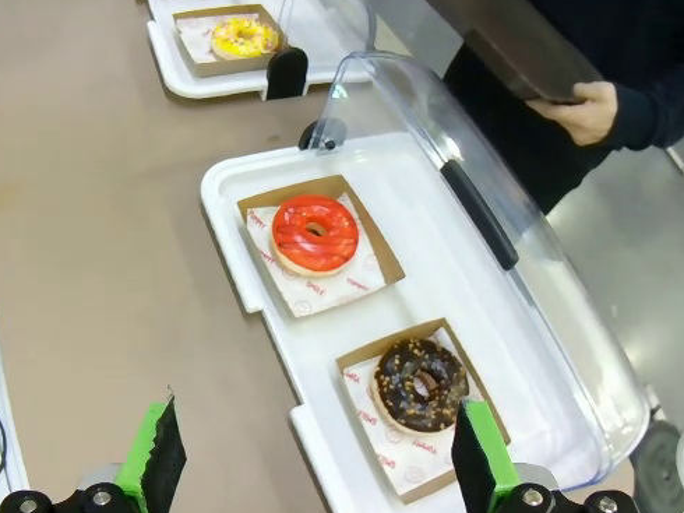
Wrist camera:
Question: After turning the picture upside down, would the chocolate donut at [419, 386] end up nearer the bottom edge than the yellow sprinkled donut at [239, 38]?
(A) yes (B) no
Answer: (B)

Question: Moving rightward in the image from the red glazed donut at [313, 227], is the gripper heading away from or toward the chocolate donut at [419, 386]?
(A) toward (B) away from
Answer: (A)

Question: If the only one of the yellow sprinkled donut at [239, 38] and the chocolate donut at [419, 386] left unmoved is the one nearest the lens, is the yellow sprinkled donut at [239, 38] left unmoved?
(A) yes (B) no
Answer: (B)

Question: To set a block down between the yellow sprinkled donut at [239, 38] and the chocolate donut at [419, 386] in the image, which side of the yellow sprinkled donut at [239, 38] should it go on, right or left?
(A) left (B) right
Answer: (B)

